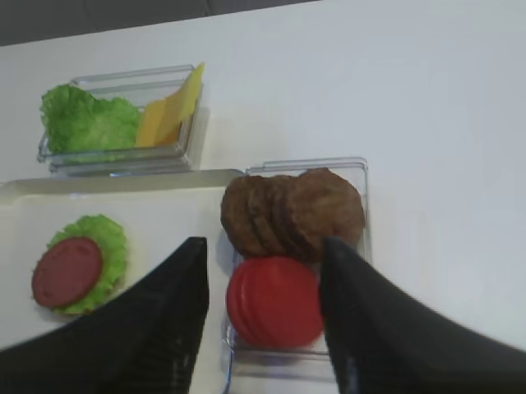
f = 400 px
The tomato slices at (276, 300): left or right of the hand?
right
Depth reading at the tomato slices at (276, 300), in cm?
roughly 35.9 cm
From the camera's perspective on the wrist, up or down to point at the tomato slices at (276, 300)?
down
